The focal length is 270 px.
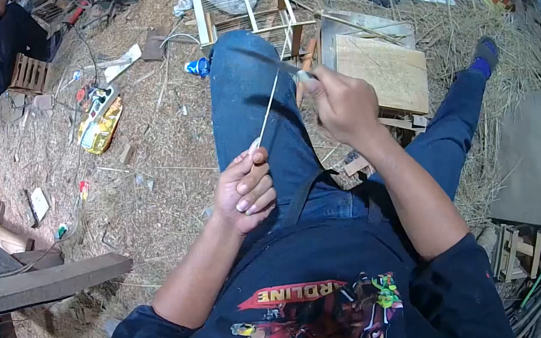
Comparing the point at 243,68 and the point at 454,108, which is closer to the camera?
the point at 243,68

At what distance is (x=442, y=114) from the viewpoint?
0.674 metres

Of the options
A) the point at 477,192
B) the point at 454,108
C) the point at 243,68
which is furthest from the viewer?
the point at 477,192

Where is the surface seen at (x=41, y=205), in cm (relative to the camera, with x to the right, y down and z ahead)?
(-123.2, 21.0, 104.3)

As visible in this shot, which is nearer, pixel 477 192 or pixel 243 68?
pixel 243 68

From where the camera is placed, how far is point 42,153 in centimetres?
108.1

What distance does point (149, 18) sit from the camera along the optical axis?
38.91 inches

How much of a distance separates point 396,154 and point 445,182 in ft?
1.124

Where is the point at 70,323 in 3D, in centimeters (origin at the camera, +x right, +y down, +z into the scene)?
(-97.9, 80.5, 89.6)

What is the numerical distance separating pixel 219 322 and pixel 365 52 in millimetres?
711

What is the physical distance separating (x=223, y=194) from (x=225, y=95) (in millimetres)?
172

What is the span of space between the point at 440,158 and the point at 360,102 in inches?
15.34

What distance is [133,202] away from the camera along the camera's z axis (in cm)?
96.1

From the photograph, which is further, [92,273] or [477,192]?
[477,192]

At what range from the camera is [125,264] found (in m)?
0.875

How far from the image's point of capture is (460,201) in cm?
79.4

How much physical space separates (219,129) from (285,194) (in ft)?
0.524

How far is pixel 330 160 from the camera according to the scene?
0.867 meters

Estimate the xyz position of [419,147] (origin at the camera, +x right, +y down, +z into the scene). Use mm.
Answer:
(385, -51, 607)

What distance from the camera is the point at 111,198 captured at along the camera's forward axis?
970 millimetres

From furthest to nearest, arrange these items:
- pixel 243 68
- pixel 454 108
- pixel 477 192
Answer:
pixel 477 192
pixel 454 108
pixel 243 68

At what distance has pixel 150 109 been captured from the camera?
99.9 cm

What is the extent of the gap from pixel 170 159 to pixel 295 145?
0.659 m
